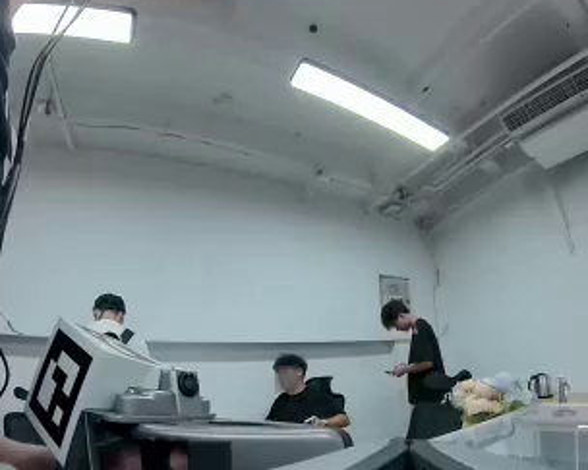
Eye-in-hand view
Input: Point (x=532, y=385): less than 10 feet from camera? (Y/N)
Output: Y.
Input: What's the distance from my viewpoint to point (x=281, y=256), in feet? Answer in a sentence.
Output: I'd estimate 9.1 feet.
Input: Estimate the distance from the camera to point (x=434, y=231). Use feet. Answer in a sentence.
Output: The camera is 11.4 feet from point (x=434, y=231).
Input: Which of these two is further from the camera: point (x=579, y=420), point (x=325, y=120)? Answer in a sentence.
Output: My answer is point (x=325, y=120).
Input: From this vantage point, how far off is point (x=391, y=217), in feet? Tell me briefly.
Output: Close to 11.1 feet.
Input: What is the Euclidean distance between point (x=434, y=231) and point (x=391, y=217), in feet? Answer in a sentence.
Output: I get 2.1 feet.
